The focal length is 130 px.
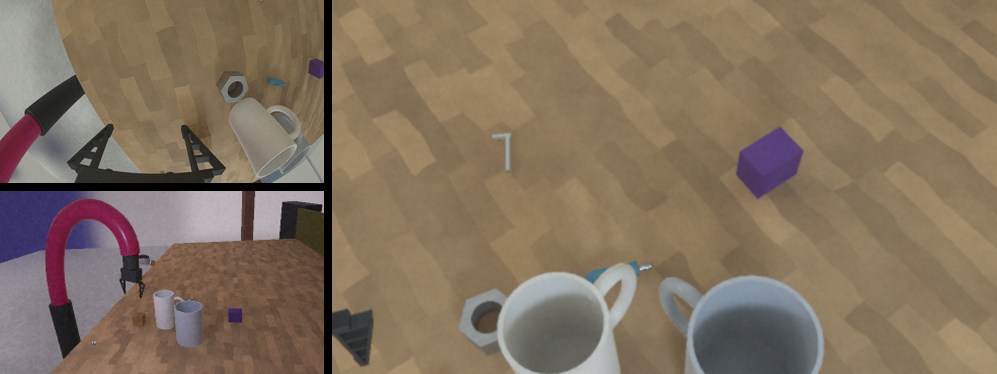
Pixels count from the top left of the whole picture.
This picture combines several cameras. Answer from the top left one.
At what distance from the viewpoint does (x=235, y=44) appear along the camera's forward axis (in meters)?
0.142

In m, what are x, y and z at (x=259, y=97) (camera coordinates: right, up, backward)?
(0.168, -0.011, -0.175)

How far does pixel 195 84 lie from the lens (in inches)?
6.68

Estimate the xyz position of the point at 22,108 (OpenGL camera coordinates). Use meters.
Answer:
(-2.146, -0.256, -1.096)

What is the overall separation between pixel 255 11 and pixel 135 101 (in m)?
0.220

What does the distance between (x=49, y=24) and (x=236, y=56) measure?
49.42 inches

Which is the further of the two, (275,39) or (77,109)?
(77,109)

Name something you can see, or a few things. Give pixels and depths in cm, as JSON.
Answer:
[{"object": "nut", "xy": [237, 89], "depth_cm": 16.0}, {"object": "block", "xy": [202, 134], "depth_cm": 17.4}, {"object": "plug", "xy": [275, 82], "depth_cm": 14.9}, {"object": "mug", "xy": [263, 135], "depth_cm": 11.1}]

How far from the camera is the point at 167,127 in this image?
0.205m

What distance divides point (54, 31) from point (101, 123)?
0.922 m

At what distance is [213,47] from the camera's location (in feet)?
0.480

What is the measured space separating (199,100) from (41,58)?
1.369 metres

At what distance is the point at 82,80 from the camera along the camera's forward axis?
17.1 centimetres

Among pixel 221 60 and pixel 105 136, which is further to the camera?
pixel 221 60

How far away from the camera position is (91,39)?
0.473ft

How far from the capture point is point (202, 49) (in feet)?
0.485

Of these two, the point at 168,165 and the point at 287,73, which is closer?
the point at 287,73

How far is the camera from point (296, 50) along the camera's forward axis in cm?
13.1
